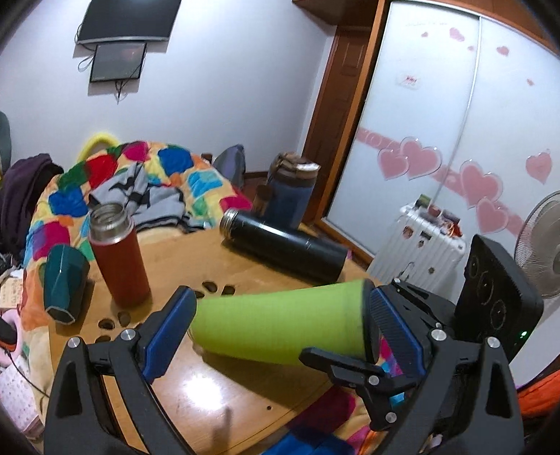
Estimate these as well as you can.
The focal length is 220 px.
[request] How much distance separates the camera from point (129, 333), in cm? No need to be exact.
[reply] 7 cm
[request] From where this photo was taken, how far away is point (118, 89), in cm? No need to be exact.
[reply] 108 cm
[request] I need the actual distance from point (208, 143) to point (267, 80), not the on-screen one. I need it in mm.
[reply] 871 mm
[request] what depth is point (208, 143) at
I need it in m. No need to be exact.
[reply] 1.91 m
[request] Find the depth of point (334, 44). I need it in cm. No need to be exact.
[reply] 190 cm
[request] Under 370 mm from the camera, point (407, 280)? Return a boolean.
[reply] false
